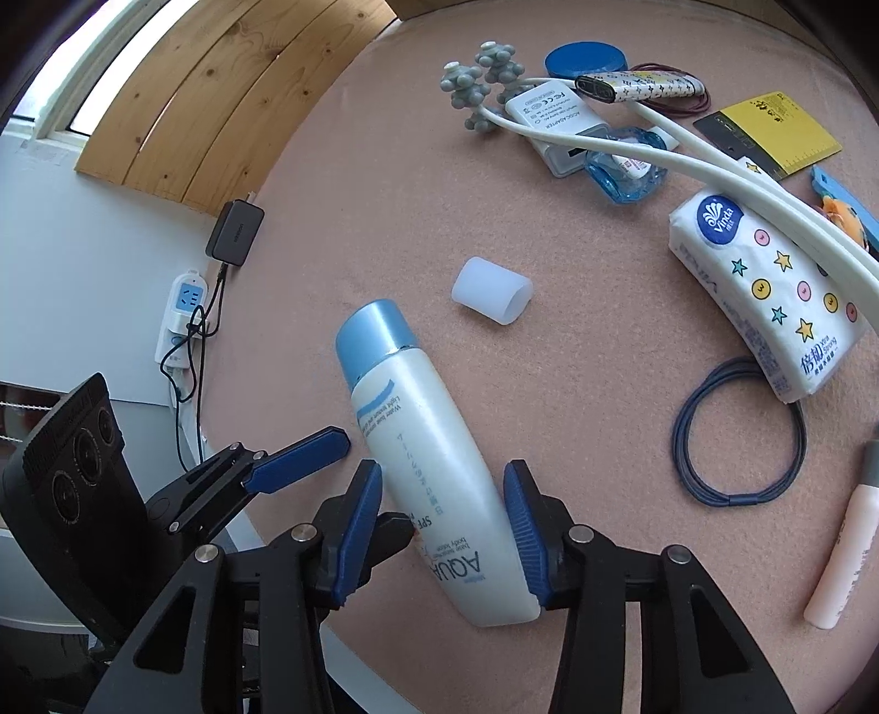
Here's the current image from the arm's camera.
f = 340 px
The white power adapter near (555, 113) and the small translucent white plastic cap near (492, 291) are 91 millimetres apart.
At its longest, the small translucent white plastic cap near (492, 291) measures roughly 31 millimetres.
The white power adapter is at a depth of 109 millimetres.
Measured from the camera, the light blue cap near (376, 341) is 130 millimetres away.
